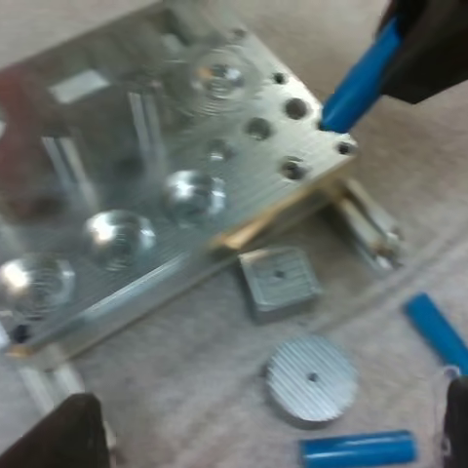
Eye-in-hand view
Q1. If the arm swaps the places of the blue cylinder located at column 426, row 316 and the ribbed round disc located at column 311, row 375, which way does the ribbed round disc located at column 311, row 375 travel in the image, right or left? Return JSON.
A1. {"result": "right"}

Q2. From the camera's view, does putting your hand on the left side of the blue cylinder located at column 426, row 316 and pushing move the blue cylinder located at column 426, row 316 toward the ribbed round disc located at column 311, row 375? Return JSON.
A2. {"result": "no"}

